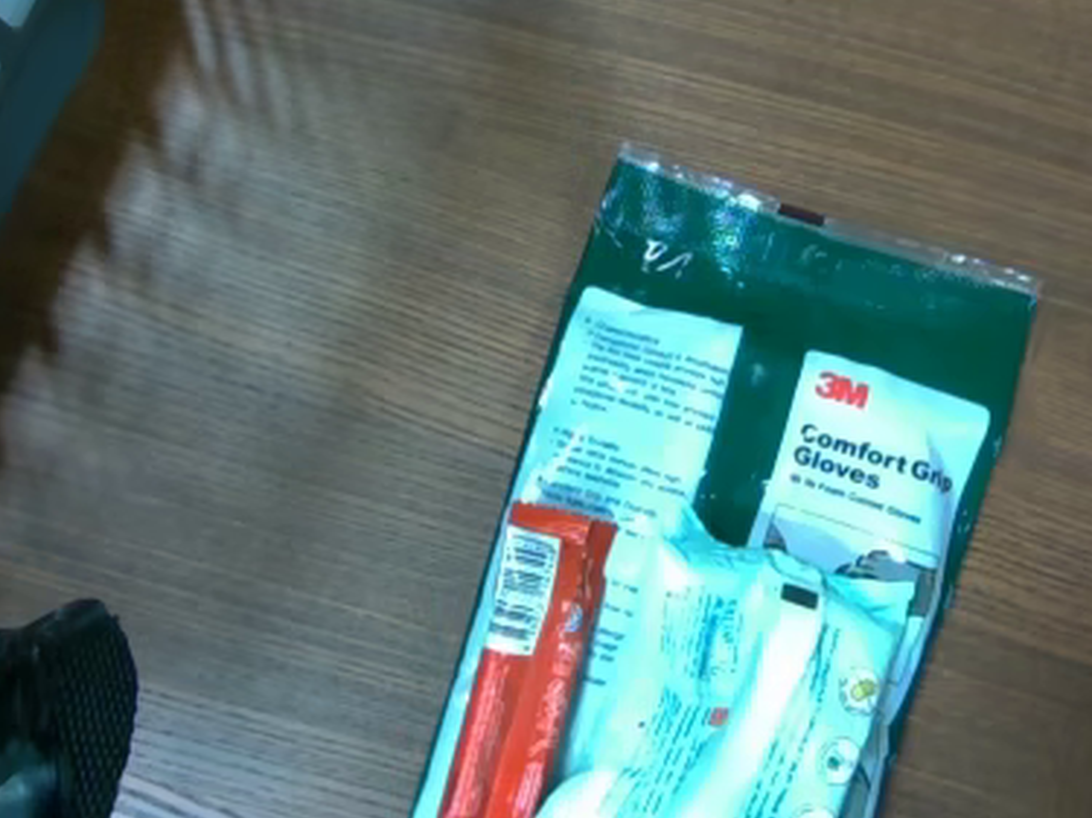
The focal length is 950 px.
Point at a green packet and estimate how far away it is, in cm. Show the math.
Pixel: (790, 350)
Edges: (531, 427), (960, 565)
Apparent size = sqrt((960 - 531)^2 + (565 - 427)^2) = 451 px
True size: about 13.9 cm
Depth = focal length * true size / apparent size = 950 * 13.9 / 451 = 29.3 cm
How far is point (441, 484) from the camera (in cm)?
29.0
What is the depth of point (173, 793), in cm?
27.3
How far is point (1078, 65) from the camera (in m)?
0.32
